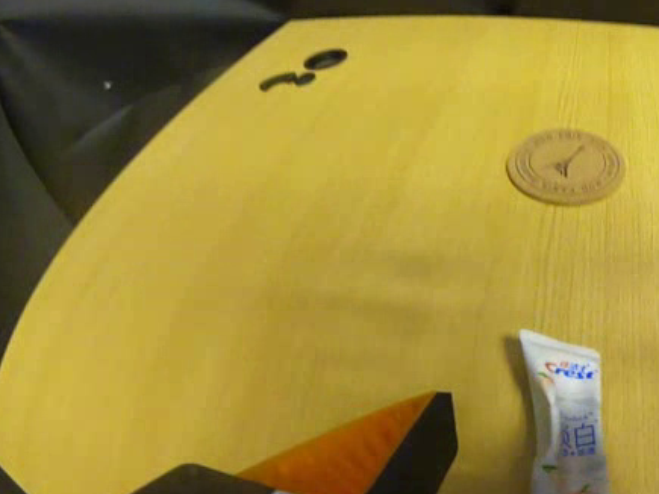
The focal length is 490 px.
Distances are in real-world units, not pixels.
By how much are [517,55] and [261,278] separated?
0.364 m

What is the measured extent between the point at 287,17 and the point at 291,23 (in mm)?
15

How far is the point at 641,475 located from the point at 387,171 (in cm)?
29.5

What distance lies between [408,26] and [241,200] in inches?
13.58

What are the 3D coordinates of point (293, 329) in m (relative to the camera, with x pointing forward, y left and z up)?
(0.305, 0.026, -0.057)

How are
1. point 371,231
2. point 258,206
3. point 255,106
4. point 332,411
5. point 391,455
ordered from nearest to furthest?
1. point 391,455
2. point 332,411
3. point 371,231
4. point 258,206
5. point 255,106

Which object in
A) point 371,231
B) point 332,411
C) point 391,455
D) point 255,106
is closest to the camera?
point 391,455

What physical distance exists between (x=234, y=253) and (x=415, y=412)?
0.248 metres

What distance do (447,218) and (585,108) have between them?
183 millimetres

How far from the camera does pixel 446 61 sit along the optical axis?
1.552 feet

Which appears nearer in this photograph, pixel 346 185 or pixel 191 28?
pixel 346 185

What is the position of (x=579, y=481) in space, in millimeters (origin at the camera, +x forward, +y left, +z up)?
(177, -95, -125)

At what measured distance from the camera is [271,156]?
1.427 feet

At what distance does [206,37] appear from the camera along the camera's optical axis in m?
0.652

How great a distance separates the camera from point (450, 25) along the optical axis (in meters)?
0.534

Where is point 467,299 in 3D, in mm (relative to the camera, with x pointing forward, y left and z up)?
(278, -80, -35)

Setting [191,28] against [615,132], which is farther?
[191,28]

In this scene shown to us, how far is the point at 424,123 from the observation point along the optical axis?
407 millimetres

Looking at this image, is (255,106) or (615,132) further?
(255,106)

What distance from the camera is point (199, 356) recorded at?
313 millimetres

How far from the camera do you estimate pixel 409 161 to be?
0.378 m

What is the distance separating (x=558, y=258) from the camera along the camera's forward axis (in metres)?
0.275

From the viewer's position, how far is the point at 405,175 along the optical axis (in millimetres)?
368
